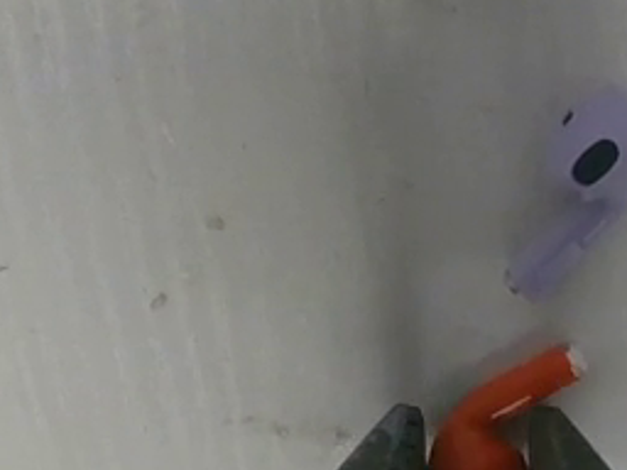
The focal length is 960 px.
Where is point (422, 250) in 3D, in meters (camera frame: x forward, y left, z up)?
(0.140, -0.016, -0.002)

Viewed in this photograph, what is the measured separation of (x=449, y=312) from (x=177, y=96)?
0.162 ft

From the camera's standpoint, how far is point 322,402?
15.3cm

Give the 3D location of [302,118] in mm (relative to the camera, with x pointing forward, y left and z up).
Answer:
(137, 1, 16)

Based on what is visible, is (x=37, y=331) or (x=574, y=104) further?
(x=37, y=331)

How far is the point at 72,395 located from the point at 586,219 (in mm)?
89

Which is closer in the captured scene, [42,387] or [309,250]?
[309,250]

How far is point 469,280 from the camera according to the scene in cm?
14.0

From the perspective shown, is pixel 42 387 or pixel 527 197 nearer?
pixel 527 197

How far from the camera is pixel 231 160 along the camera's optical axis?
142 millimetres

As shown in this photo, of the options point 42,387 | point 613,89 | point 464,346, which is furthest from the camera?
point 42,387

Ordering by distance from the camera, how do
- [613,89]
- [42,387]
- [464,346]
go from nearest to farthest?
[613,89]
[464,346]
[42,387]

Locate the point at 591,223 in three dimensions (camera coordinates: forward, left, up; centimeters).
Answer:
(12.7, -3.8, 0.2)

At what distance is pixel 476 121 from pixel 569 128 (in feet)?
0.050

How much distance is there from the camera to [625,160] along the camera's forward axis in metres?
0.115

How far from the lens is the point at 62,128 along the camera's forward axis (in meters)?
0.147

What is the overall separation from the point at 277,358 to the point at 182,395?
18 millimetres

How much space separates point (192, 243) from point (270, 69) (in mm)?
30

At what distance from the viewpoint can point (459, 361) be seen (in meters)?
0.145

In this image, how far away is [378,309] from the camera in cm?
14.5

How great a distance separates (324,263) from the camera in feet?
0.474

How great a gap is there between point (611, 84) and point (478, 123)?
19mm

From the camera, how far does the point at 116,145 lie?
0.146m
